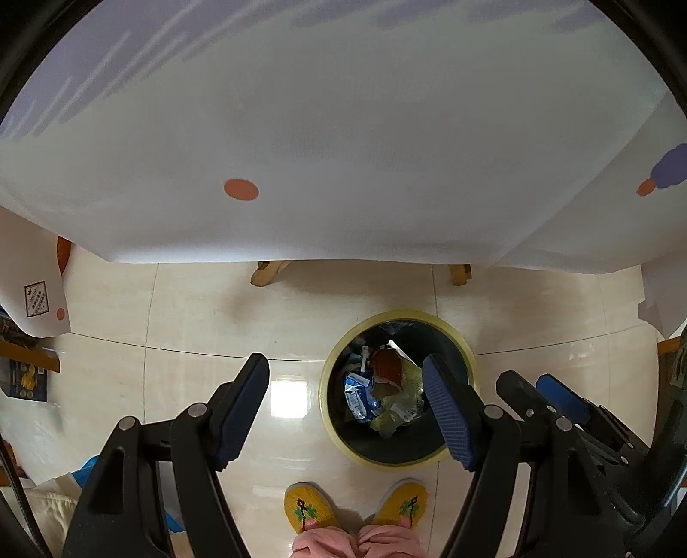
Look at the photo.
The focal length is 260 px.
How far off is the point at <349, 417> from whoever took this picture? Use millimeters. 449
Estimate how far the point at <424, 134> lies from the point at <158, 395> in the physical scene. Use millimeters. 766
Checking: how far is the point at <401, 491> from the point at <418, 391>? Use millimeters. 274
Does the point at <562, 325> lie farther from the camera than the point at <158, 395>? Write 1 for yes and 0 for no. 1
